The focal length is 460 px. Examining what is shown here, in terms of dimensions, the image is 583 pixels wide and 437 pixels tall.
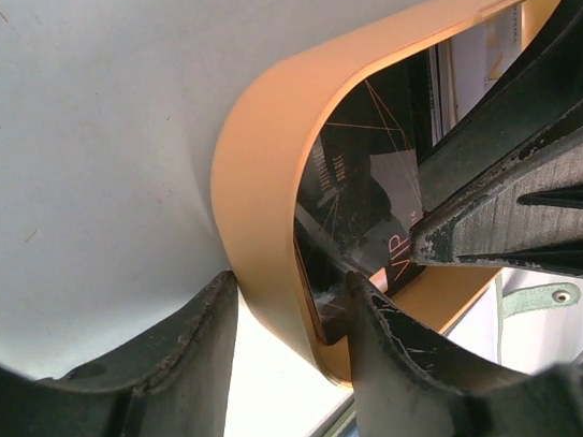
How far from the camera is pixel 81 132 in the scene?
0.111 metres

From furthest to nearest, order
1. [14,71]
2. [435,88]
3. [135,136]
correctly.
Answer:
[435,88] → [135,136] → [14,71]

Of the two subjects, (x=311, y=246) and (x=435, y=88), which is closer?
(x=311, y=246)

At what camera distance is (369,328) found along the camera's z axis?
96 millimetres

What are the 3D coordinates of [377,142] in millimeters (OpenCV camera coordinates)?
(28, -25, 150)

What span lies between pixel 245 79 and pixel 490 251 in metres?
0.090

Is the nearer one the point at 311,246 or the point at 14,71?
the point at 14,71

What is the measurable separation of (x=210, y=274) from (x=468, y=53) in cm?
12.1

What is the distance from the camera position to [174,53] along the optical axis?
0.120 meters

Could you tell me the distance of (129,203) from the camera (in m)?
0.123

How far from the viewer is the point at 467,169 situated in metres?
0.167

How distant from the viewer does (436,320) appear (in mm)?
166

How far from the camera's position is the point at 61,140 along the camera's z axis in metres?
0.108

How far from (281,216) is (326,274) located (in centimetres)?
4.4

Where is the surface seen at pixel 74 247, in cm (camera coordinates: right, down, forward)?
(-5.5, 0.7, 11.7)

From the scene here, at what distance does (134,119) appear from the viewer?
11.8 centimetres

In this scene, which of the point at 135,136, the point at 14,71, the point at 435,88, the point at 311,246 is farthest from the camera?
the point at 435,88

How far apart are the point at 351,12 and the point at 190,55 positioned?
61 millimetres

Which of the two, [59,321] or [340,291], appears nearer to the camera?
[59,321]

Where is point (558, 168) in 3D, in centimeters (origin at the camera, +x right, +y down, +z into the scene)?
(7.2, -1.4, 12.3)

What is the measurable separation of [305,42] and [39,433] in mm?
132

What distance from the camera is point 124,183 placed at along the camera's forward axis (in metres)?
0.120

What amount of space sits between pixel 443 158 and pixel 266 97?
0.076m
